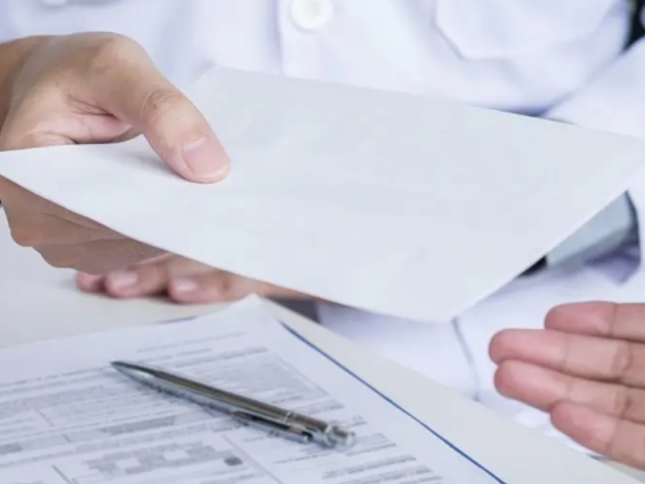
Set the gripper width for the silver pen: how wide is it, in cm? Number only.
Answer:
1.0
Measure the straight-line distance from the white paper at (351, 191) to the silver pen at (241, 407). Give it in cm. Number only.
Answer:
14.3
